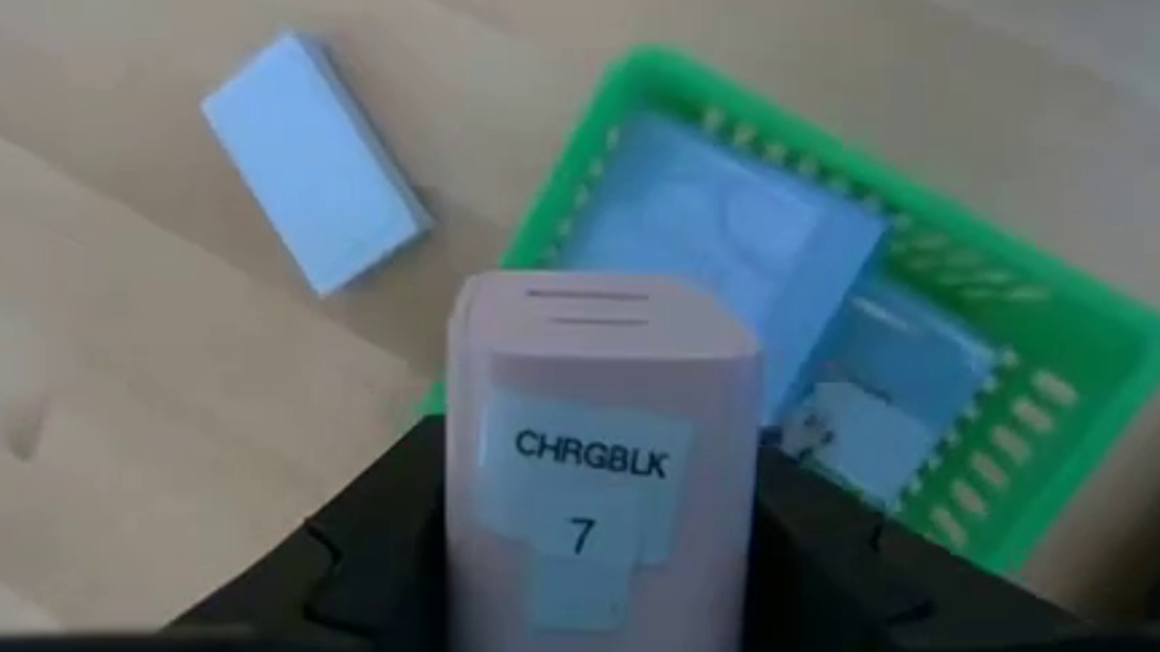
If a background remover erased everything farther away than the nearer of the pale lavender block at (316, 165) and the pink block at (598, 507), would the pale lavender block at (316, 165) be erased? -> Yes.
For someone opposite the camera, to bring the pink block at (598, 507) closer to the pale lavender block at (316, 165), should I say move it to your left or right? -> Right.
If a robot wrongly reported which side of the pink block at (598, 507) the pale lavender block at (316, 165) is on, what did it report, left or right? -> Right.
If the lens is focused on the pink block at (598, 507), should I tell the photographer to turn the focus farther or nearer to sharpen the pale lavender block at (316, 165)? -> Farther.
